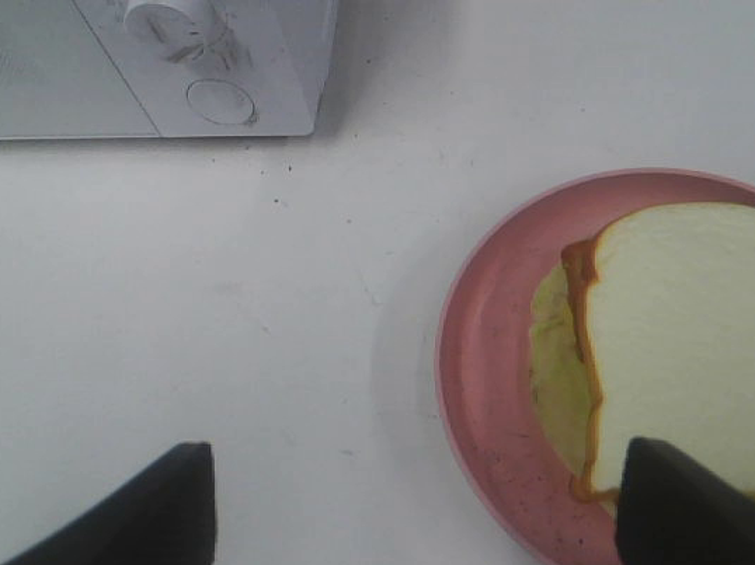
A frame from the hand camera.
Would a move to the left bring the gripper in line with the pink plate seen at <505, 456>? No.
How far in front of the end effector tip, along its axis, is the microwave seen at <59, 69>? 295 millimeters or so.
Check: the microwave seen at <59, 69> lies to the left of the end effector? Yes.
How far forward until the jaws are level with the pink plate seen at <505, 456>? That'd be 178 millimeters.
